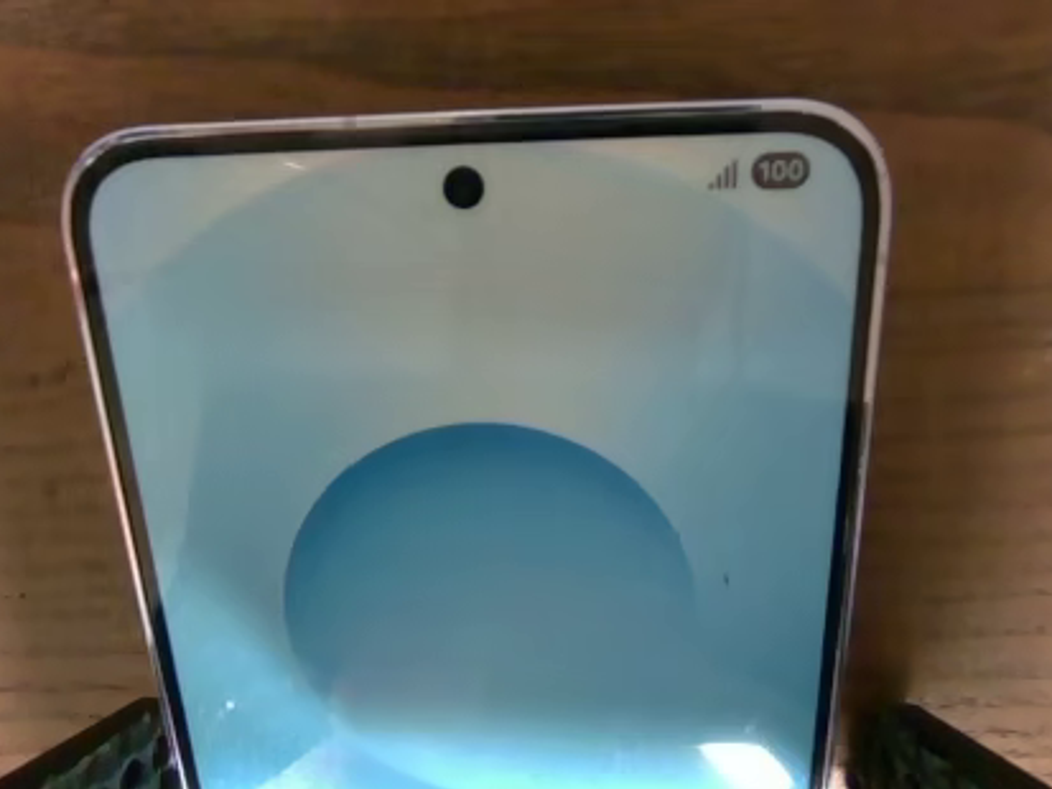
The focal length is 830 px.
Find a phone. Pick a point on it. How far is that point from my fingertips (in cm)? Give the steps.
Where the fingertips would meet: at (513, 752), depth ≈ 9.5 cm
Phone: at (482, 332), depth ≈ 7.6 cm
Ahead = object depth − fingertip depth = 7.6 − 9.5 = -1.9 cm
Right of the fingertips ≈ -0.3 cm
Down from the fingertips ≈ -4.5 cm
Distance = √(ahead² + right² + down²) = √((-1.9)² + (-0.3)² + (-4.5)²) = 4.9 cm
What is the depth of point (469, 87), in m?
0.07
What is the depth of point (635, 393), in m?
0.08
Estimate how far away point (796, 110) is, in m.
0.07
